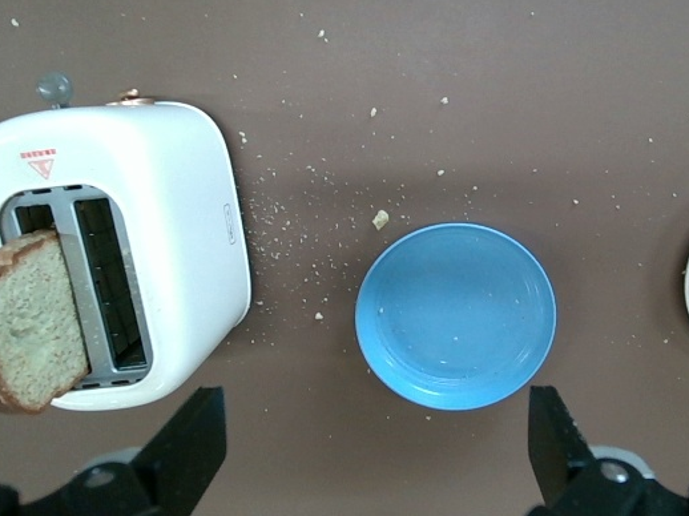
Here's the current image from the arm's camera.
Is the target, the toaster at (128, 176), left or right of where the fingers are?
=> Confirmed: left.
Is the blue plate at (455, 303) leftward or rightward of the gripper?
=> I'm going with right.
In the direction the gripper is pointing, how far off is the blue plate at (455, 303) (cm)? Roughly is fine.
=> I'd say 36cm.
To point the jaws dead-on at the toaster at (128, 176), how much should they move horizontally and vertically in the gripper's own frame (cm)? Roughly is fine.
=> The in-plane displacement from the gripper axis to the toaster at (128, 176) amounts to 18cm to the left and 6cm up.
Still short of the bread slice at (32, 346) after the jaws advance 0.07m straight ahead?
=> yes
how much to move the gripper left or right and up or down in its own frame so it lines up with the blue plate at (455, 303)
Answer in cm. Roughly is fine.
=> In the gripper's own frame, pointing the fingers straight at the blue plate at (455, 303) calls for a shift of 5cm to the right and 7cm down.
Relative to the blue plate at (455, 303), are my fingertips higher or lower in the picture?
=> The fingertips are lower in the picture.
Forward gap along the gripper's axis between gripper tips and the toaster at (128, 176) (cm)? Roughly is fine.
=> 19cm.
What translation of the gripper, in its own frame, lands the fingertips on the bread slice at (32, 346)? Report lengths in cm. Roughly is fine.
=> You'd move 23cm to the left, 5cm down and 16cm forward.
